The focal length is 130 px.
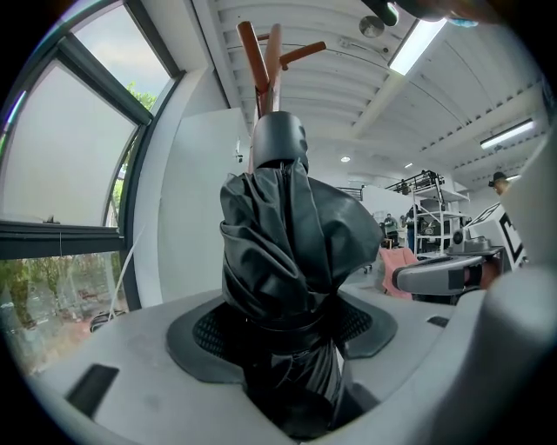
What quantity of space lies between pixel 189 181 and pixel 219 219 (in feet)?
0.89

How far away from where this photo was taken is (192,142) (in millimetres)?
588

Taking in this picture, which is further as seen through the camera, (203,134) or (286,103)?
(286,103)

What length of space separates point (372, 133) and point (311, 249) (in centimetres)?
288.1

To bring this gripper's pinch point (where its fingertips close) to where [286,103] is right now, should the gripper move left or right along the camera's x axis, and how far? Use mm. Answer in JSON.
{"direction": "right", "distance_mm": 79}

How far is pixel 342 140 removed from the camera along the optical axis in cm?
189.5

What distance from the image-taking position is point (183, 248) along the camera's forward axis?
1.821 feet

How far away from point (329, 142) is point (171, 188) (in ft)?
7.72

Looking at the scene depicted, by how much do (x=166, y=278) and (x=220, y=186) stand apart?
576 millimetres

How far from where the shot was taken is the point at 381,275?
2181 millimetres

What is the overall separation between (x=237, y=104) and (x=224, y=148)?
1400 mm

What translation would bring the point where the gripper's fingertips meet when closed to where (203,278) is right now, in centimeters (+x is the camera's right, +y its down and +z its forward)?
(-37.8, 21.8, 43.9)

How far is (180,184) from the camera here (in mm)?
573

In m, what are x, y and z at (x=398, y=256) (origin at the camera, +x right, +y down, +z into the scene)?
(1.879, 0.557, 1.653)

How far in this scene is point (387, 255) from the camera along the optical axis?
1748mm

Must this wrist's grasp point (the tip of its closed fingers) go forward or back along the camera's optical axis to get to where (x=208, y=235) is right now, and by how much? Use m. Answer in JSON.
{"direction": "forward", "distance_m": 0.451}

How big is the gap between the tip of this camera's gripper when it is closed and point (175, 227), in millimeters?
702

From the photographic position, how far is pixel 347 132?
1.84 meters

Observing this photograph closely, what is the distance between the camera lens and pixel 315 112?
159.8 centimetres

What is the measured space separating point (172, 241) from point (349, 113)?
2.54 m

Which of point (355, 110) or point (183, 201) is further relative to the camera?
point (355, 110)

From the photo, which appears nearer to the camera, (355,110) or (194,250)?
(194,250)

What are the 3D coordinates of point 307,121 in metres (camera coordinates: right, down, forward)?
(0.446, -1.668, 1.833)

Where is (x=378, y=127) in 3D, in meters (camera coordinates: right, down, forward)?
(1.660, -1.620, 1.639)

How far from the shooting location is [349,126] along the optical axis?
5.898 feet
